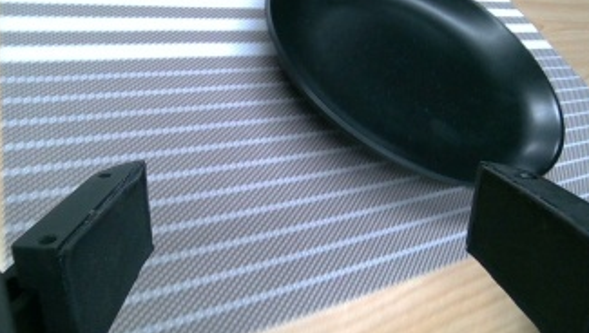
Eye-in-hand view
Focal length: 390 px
I want to know how far the mat at (216, 122) is from the camera. [centimetres] Roughly is fine. -> 21 centimetres
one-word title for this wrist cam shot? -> Tabletop
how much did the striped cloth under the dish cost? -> Can't tell from a photo.
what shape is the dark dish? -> It's a shallow dish with a rounded, elongated oval outline.
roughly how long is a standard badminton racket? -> A badminton racket is usually about 67 cm long.
